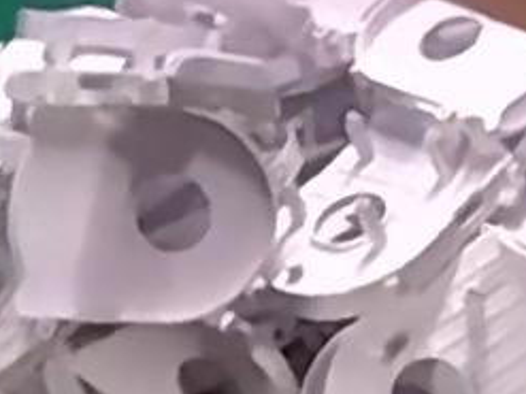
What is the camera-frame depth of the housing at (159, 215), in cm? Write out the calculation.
Opposite edges: (8, 215), (277, 215)
Actual size across the view ≈ 8.5 cm
Size in the image = 277 - 8 = 269 px
Focal length ≈ 1290 px
Distance from the camera = focal length × actual size / size in the image = 1290 × 8.5 / 269 = 40.8 cm
